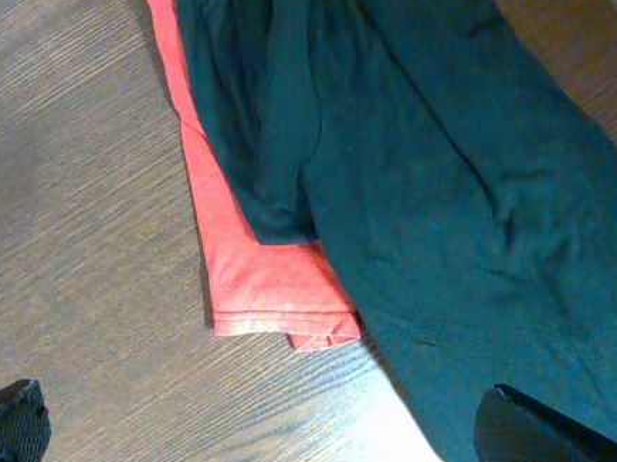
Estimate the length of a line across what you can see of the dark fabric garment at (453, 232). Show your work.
True size ≈ 19.8 cm
Endpoints: (359, 309), (590, 121)
Apparent size = √((590 - 359)² + (309 - 121)²) = 298 px
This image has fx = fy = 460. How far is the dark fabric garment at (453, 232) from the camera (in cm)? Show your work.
Distance = focal length × true size / apparent size = 460 × 19.8 / 298 = 30.6 cm
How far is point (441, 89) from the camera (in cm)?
29.2
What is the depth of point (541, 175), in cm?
29.1
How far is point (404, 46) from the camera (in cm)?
29.4
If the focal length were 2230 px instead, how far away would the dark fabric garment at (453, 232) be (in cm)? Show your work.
Distance = focal length × true size / apparent size = 2230 × 19.8 / 298 = 148.2 cm
